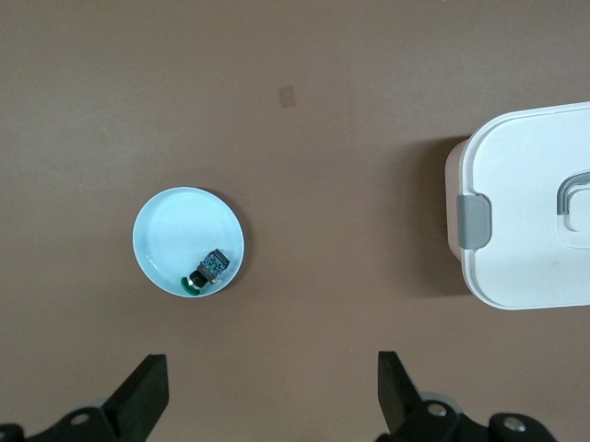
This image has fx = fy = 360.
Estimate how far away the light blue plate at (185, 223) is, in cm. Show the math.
Real span ≈ 18.5 cm
Edges: (133, 242), (243, 242)
Span in the image = 243 - 133 = 110 px
Depth = focal length · real span / span in the image = 360 · 18.5 / 110 = 60.5 cm
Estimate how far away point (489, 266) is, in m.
0.42
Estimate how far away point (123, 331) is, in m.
0.64
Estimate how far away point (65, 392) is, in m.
0.67
